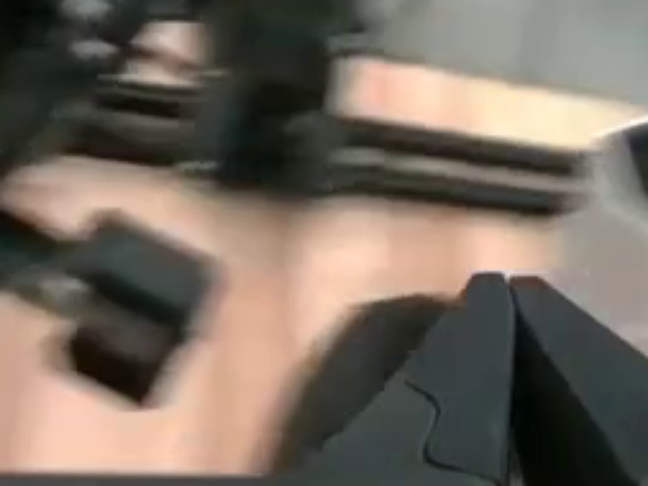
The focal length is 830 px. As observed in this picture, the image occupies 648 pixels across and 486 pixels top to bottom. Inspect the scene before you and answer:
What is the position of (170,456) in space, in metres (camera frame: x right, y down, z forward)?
(-0.088, 0.125, 0.521)

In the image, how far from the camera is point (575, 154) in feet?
2.494

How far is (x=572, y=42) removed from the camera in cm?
249.8

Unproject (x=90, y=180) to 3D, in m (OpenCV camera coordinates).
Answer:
(-0.168, -0.047, 0.632)

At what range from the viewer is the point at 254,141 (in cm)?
65.8

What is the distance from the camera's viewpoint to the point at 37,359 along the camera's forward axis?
0.541 metres

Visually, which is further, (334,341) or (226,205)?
(226,205)

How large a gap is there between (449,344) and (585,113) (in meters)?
0.788

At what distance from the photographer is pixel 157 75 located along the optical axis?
68.8cm

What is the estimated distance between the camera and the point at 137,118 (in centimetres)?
65.6

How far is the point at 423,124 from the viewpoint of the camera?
75.5 centimetres

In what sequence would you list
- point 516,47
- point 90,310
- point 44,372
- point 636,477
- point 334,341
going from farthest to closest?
point 516,47 → point 44,372 → point 334,341 → point 90,310 → point 636,477

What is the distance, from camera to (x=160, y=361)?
8.56 inches

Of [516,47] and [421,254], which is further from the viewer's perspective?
[516,47]

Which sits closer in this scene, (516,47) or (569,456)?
(569,456)

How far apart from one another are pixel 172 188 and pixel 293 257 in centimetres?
10.5

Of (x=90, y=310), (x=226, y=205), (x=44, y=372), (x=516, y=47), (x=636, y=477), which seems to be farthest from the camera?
(x=516, y=47)

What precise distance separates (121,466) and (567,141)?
49.4cm

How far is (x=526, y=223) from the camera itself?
2.326 feet

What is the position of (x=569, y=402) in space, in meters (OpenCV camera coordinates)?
(0.022, 0.014, 0.073)

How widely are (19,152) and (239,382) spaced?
1.216 feet

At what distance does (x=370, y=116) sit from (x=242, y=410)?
0.308m

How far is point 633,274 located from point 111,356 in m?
0.462
